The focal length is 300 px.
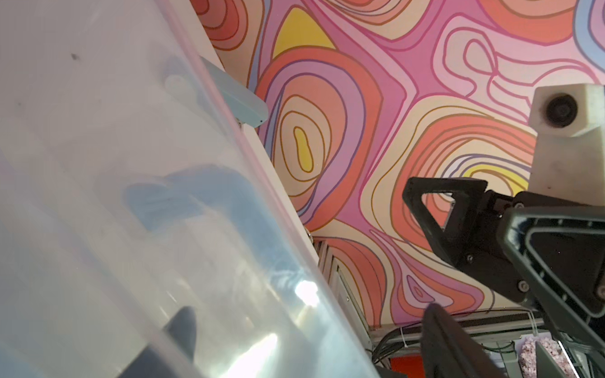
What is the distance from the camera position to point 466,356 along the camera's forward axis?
7.6cm

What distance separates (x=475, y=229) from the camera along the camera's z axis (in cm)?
23.7

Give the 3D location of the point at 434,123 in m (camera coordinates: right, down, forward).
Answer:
(0.235, -0.111, 0.528)

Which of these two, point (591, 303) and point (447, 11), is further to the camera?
point (447, 11)

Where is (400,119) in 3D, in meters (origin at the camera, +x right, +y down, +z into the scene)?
(0.179, -0.121, 0.538)

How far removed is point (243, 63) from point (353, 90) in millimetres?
213

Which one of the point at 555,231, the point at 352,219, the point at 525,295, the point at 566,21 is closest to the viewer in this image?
the point at 555,231

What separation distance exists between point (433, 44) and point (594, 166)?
1.135 feet

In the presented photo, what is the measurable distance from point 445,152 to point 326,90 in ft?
0.792

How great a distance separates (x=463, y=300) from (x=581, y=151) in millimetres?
595

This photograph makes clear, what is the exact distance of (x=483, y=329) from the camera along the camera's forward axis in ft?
2.324

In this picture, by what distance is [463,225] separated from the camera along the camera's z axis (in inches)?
9.18

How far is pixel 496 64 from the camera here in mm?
460

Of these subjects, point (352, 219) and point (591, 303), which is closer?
point (591, 303)

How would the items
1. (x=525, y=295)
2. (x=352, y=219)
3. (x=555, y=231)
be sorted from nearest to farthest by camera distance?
1. (x=555, y=231)
2. (x=525, y=295)
3. (x=352, y=219)

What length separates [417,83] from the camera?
1.649 ft

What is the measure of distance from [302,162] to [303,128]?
7.1 cm

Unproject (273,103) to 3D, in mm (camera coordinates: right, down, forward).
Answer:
(-57, -159, 584)

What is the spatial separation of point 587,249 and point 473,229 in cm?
7.8

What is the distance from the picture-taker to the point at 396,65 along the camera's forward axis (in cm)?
49.5

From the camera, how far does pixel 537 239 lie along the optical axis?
6.71 inches

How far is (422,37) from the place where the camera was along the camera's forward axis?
46.6 centimetres

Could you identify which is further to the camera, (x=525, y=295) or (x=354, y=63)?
(x=354, y=63)
